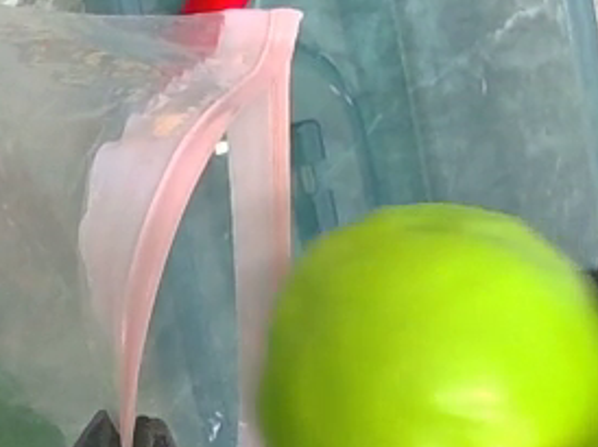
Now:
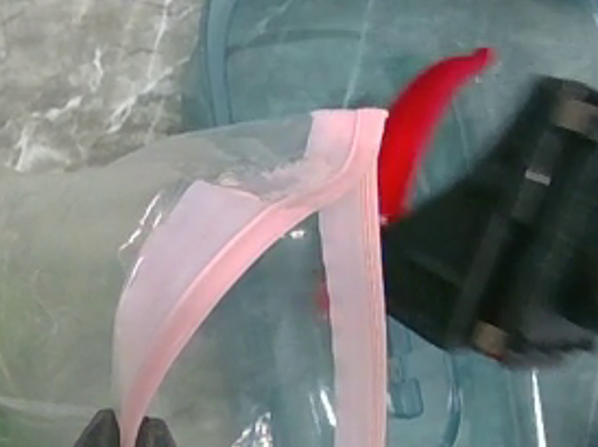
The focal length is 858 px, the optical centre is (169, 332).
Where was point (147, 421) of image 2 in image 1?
on the gripper
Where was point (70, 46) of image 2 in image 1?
out of view
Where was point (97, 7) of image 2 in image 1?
out of view
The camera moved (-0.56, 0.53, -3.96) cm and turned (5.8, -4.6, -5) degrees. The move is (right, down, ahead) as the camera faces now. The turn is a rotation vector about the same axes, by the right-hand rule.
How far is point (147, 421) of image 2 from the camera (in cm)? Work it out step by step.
Same point in image 1: it moves with the camera, so can't triangulate
Estimated depth ~ 13.7 cm
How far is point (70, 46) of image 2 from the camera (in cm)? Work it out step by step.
Same point in image 1: out of view, so can't triangulate
Estimated depth ~ 36.7 cm
